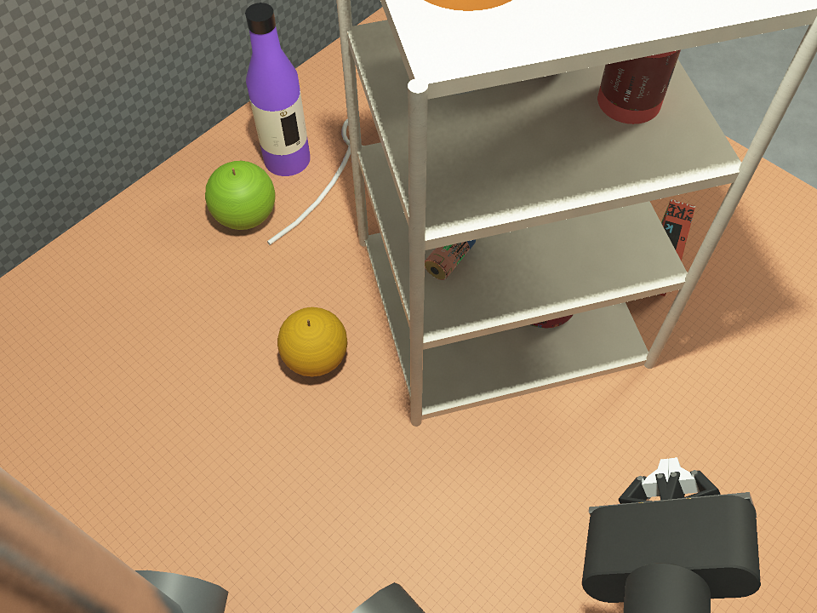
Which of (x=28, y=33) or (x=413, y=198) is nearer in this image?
(x=413, y=198)

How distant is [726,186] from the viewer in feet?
3.513

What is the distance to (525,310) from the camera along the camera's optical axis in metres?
0.781

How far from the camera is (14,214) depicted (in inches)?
44.57

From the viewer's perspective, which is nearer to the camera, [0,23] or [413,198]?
[413,198]

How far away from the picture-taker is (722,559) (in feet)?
1.815

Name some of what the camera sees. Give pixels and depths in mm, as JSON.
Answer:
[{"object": "bottle", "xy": [275, 97], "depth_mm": 968}]

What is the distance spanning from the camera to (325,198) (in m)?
1.065

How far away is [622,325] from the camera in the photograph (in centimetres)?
95.2

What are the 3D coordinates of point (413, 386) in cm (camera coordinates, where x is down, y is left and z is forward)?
(7.7, -0.5, 82.3)

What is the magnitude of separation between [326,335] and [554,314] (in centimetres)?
24.4

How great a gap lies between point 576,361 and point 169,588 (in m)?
0.502

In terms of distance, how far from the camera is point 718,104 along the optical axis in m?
2.243

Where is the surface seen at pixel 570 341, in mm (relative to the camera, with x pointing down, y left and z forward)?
(39, -179, 941)

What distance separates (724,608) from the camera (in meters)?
0.804

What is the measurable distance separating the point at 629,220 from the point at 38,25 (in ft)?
2.328

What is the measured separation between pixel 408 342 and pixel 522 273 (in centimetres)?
19.1

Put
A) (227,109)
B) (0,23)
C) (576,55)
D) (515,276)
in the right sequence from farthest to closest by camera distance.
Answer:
(227,109) → (0,23) → (515,276) → (576,55)
